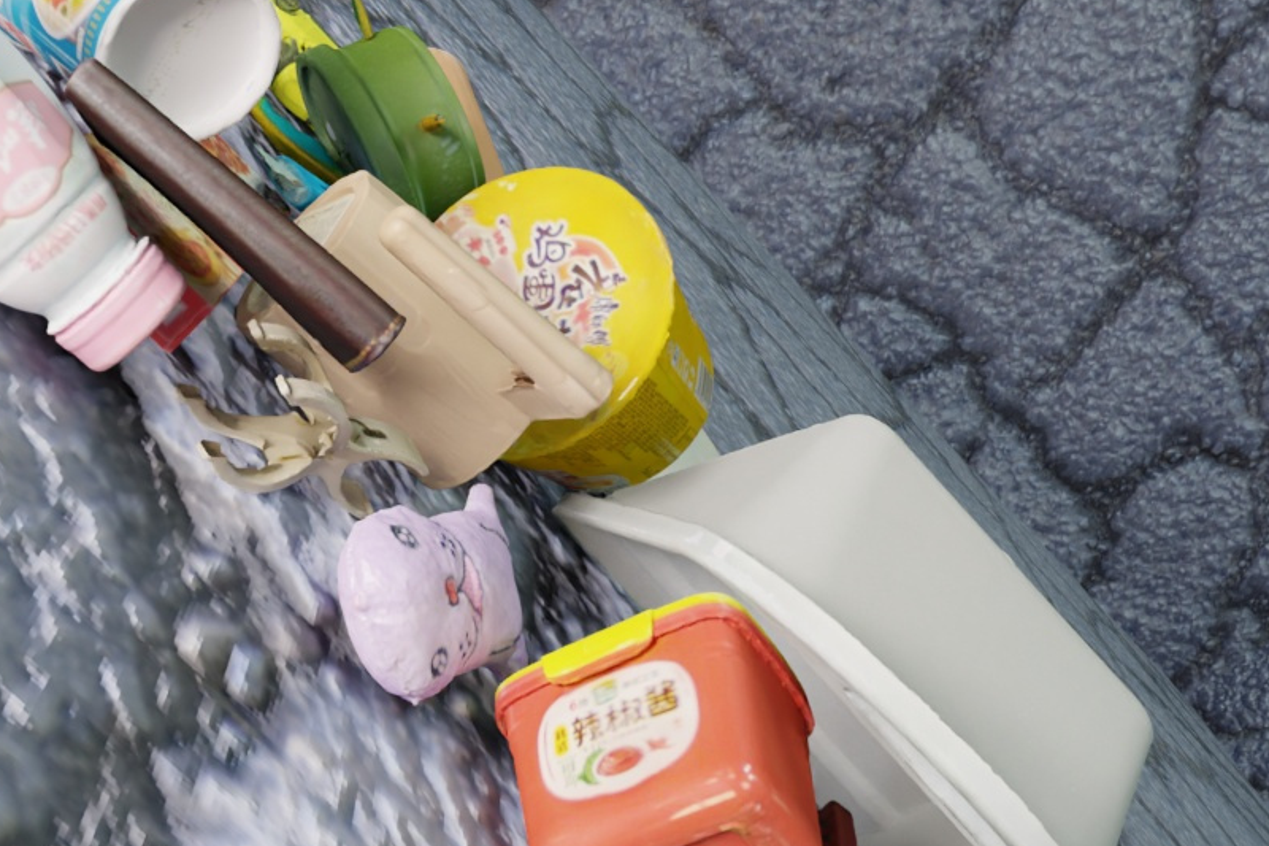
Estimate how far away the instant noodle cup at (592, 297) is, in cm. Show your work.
Opposite edges: (539, 168), (631, 485)
Real size: about 15.4 cm
Size in the image = sqrt((631 - 539)^2 + (485 - 168)^2) = 330 px
Focal length: about 1460 px
Depth = focal length * real size / size in the image = 1460 * 15.4 / 330 = 68.1 cm
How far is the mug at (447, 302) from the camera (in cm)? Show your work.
Opposite edges: (333, 183), (583, 416)
Real size: about 13.1 cm
Size in the image = sqrt((583 - 333)^2 + (416 - 183)^2) = 342 px
Depth = focal length * real size / size in the image = 1460 * 13.1 / 342 = 55.9 cm
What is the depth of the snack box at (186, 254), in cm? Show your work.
Opposite edges: (96, 138), (166, 352)
Real size: about 8.6 cm
Size in the image = sqrt((166 - 96)^2 + (352 - 138)^2) = 225 px
Depth = focal length * real size / size in the image = 1460 * 8.6 / 225 = 55.8 cm
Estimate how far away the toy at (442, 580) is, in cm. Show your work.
Opposite edges: (390, 507), (438, 694)
Real size: about 6.4 cm
Size in the image = sqrt((438 - 390)^2 + (694 - 507)^2) = 193 px
Depth = focal length * real size / size in the image = 1460 * 6.4 / 193 = 48.4 cm
